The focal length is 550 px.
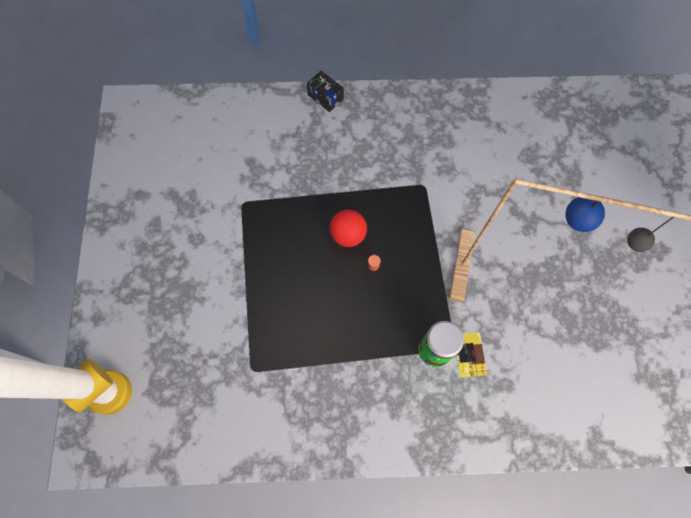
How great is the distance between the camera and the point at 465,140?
50.20 inches

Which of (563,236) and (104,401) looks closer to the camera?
(104,401)

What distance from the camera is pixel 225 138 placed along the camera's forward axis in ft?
4.160

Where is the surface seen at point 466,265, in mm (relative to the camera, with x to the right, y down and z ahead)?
(254, 14, 1157)

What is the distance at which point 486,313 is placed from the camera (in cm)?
113.5

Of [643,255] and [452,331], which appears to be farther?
[643,255]

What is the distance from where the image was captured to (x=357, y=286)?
3.776 feet

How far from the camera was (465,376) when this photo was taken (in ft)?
3.573

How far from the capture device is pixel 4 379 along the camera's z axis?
63.6 cm

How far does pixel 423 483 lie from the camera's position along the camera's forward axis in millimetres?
1852

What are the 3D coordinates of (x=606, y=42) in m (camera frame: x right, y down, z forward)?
(1.177, -0.975, 2.495)

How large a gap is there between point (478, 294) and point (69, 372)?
0.767 meters

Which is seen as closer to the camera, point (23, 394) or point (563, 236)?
point (23, 394)

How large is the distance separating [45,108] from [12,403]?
1.216m

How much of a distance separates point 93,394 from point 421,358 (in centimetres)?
59.8

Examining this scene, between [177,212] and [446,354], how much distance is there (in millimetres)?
647

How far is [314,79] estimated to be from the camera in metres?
1.271
